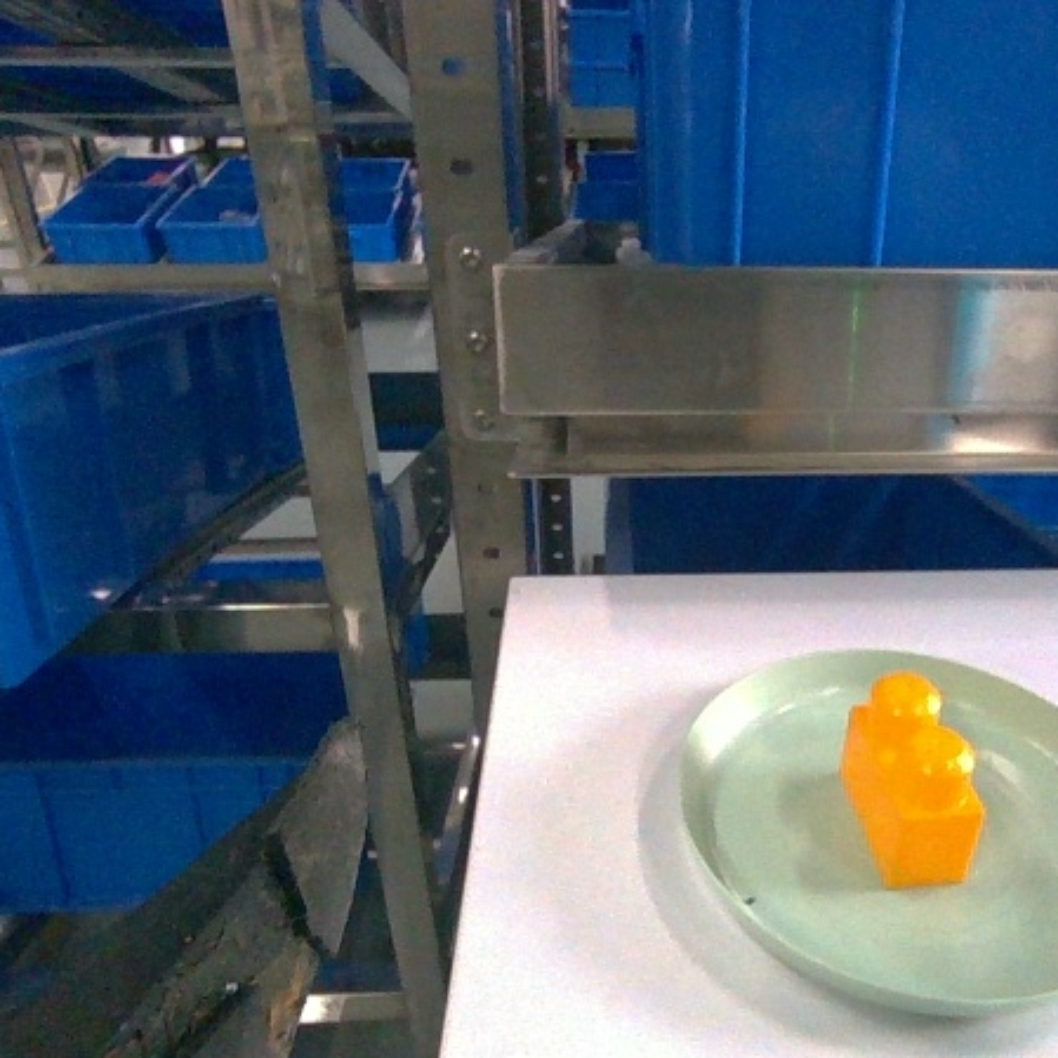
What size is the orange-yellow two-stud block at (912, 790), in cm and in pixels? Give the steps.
Actual span ≈ 7.8 cm
Endpoints: (897, 673), (925, 885)
Apparent span = √((925 − 897)² + (885 − 673)²) = 214 px
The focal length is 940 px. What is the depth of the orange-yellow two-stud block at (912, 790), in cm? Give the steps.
Depth = focal length × actual span / apparent span = 940 × 7.8 / 214 = 34.3 cm
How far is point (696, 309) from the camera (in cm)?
43.5
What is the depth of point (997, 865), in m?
0.34
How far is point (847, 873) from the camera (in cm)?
34.0
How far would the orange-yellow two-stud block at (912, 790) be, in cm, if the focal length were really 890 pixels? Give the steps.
Depth = focal length × actual span / apparent span = 890 × 7.8 / 214 = 32.4 cm
